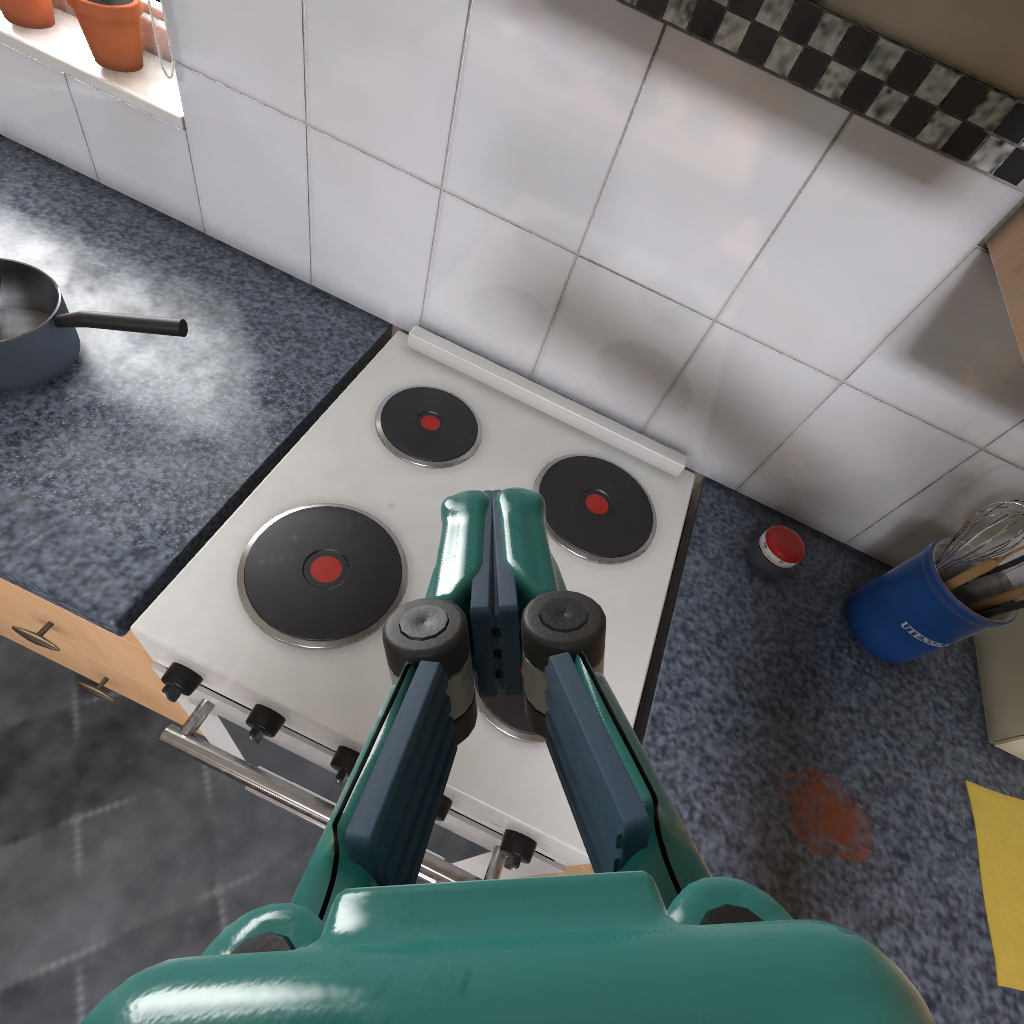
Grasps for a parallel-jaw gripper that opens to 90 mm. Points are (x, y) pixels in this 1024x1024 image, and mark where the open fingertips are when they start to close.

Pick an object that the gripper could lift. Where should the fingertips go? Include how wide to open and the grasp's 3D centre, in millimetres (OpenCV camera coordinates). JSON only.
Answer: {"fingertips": [[755, 531], [795, 573]], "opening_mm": 81, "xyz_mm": [391, 59, 855]}

